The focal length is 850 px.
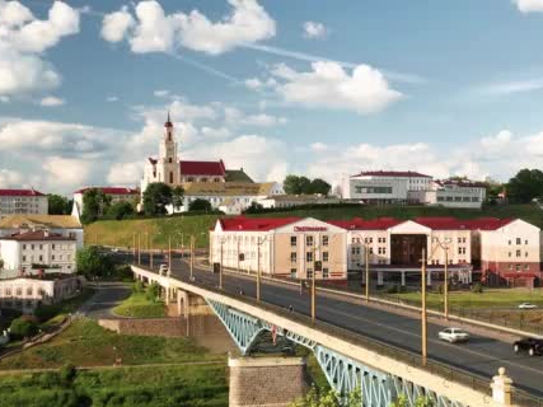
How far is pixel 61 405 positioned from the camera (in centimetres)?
6793

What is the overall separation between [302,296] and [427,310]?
16.1 m

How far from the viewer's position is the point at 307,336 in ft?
144

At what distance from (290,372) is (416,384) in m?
23.0

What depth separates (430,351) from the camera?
127ft

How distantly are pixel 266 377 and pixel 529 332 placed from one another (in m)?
17.5

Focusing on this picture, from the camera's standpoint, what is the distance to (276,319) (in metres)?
49.5

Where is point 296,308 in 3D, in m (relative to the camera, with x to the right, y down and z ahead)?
(1.78, 7.32, 59.10)

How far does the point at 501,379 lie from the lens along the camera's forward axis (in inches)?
1001

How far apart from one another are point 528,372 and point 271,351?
25589 millimetres

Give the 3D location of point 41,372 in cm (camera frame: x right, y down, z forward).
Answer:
(-1965, 1442, 7337)

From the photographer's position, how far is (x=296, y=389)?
53415 millimetres

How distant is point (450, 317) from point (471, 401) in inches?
972

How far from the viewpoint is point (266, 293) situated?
71.9 metres

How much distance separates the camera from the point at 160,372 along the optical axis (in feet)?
239

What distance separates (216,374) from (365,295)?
1524cm

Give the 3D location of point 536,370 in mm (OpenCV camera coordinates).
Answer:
(10831, 6858, 34331)

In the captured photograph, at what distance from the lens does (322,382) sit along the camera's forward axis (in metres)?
65.7

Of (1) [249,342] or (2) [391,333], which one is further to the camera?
(1) [249,342]

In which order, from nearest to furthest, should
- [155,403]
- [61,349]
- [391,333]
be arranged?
[391,333] → [155,403] → [61,349]

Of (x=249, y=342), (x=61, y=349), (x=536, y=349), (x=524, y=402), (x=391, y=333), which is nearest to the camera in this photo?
(x=524, y=402)

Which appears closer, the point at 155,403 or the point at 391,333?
the point at 391,333

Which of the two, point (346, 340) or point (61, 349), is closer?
point (346, 340)
